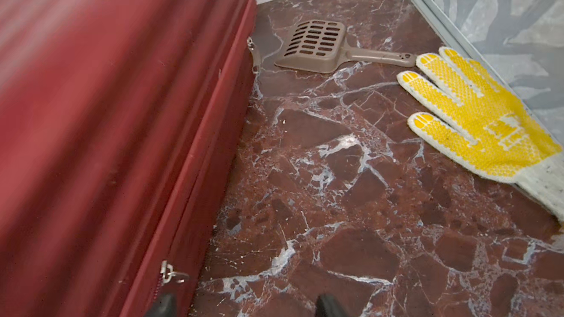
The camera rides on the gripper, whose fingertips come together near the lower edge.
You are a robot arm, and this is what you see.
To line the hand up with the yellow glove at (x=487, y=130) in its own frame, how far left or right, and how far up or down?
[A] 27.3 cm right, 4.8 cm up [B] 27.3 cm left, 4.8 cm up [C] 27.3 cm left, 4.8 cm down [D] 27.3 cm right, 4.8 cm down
D
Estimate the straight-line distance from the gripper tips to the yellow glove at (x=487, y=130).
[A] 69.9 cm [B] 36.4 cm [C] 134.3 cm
B
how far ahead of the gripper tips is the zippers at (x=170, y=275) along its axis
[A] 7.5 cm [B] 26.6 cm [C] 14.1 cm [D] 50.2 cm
A
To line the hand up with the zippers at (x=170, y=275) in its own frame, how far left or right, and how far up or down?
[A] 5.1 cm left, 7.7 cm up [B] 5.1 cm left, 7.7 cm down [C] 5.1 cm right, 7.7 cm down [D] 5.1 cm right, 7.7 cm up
B
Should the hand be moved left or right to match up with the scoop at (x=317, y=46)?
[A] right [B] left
A
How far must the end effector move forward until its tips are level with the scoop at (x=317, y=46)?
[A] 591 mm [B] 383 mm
B
